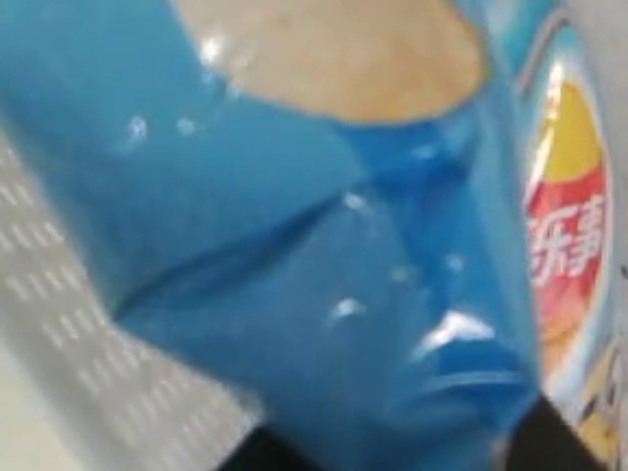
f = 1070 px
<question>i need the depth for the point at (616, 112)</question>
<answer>About 25.1 cm.</answer>
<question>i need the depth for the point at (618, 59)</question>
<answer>About 25.0 cm.</answer>
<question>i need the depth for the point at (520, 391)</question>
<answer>About 8.6 cm.</answer>
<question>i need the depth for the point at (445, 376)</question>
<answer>About 8.3 cm.</answer>
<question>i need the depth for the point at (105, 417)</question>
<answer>About 18.2 cm.</answer>
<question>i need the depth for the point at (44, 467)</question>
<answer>About 27.3 cm.</answer>
